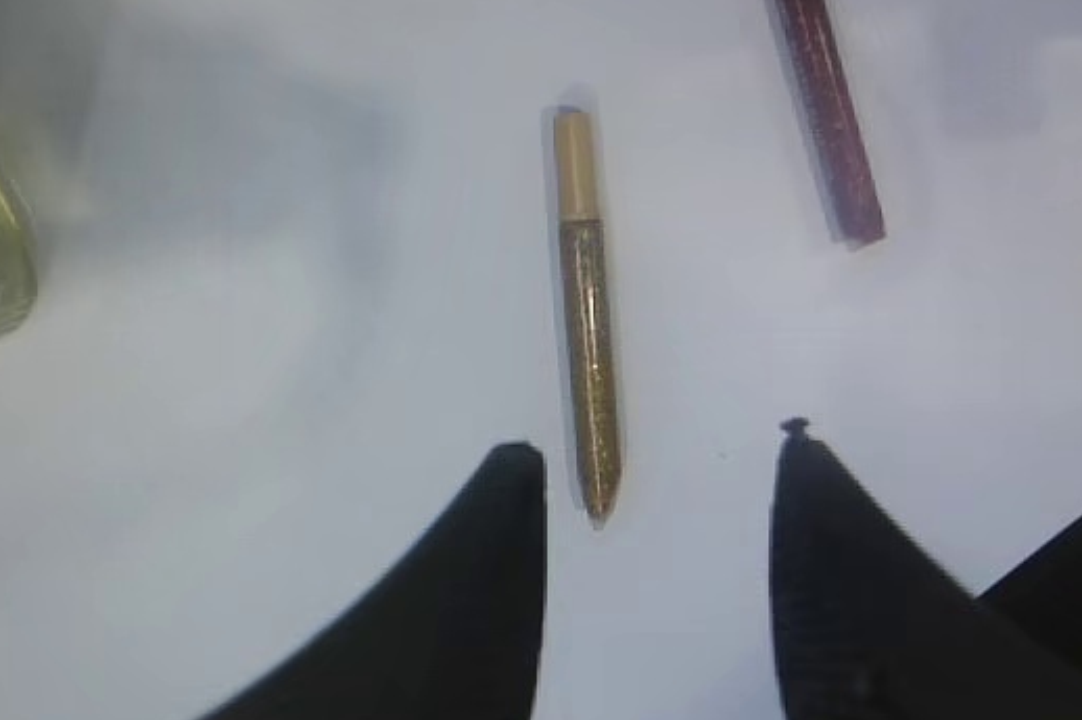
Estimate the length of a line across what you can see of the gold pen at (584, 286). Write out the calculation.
Actual size ≈ 12.7 cm
Endpoints: (570, 109), (603, 518)
Size in the image = √((603 - 570)² + (518 - 109)²) = 410 px
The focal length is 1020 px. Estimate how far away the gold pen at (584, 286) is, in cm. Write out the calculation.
Depth = focal length · actual size / size in the image = 1020 · 12.7 / 410 = 31.6 cm
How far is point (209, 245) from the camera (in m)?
0.310
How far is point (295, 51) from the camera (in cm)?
30.6
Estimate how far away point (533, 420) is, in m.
0.328
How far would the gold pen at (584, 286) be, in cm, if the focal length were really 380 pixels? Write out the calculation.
Depth = focal length · actual size / size in the image = 380 · 12.7 / 410 = 11.8 cm
